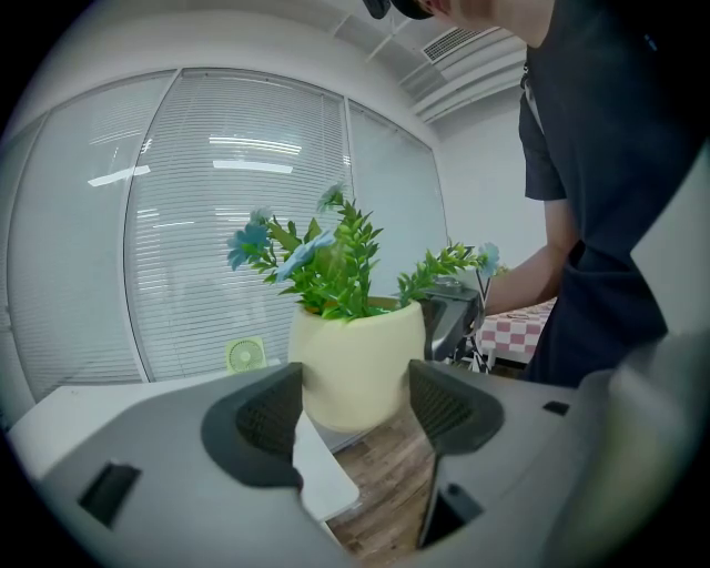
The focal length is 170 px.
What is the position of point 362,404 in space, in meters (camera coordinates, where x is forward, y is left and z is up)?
(0.080, -0.005, -0.066)

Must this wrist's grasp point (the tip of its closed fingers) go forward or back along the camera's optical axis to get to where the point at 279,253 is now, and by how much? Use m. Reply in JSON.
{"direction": "forward", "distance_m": 0.521}

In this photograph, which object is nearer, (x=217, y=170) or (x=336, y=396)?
(x=336, y=396)

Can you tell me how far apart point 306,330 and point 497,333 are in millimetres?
1055

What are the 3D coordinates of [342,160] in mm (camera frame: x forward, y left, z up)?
(756, 61, 658)

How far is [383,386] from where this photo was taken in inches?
3.16

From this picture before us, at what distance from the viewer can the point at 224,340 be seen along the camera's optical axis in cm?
53.3

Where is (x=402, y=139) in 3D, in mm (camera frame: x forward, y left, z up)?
(1006, -370, 1118)

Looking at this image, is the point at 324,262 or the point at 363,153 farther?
the point at 363,153

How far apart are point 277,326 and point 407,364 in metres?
0.66

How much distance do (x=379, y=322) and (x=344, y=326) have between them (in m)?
0.02

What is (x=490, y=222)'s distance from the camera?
41.61 inches

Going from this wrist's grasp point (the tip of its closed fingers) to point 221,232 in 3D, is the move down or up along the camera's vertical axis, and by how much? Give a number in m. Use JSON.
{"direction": "up", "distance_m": 0.252}

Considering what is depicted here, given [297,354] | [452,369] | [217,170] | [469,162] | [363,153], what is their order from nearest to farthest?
[452,369]
[297,354]
[217,170]
[363,153]
[469,162]

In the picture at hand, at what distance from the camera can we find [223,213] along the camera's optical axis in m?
0.51

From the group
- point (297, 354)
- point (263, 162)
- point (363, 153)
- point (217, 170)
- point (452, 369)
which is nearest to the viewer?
point (452, 369)

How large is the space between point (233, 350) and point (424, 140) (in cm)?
193.2

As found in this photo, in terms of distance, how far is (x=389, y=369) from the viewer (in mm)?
80

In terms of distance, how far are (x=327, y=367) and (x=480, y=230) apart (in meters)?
1.55

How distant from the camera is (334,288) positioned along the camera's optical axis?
0.09 metres

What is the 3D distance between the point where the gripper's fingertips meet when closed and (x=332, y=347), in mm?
44

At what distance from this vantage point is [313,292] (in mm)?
91

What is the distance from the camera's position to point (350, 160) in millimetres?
770

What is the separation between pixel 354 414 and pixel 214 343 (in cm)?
70.6

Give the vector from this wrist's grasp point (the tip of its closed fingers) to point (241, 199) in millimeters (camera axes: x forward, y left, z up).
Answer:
(432, 453, 393)

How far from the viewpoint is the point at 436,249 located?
119.9cm

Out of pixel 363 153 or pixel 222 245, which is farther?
pixel 363 153
